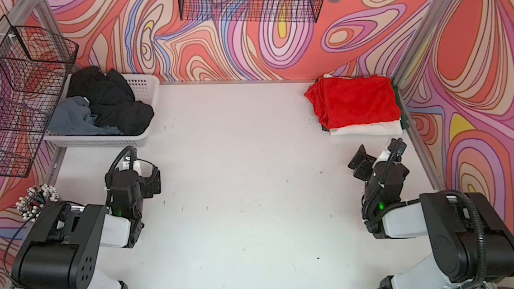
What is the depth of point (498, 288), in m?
0.833
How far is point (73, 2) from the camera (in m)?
1.033
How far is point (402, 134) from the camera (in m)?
1.082
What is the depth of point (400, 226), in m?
0.650
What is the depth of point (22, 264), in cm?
44.7
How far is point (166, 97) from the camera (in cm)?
127.4
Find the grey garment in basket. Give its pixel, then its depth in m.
(73, 116), 1.014 m
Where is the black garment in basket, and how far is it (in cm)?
(111, 98), 106.8 cm
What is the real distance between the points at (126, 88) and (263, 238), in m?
0.656
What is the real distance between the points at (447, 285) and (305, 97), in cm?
73.2
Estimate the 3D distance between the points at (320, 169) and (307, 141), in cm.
11.6
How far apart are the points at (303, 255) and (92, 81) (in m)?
0.814
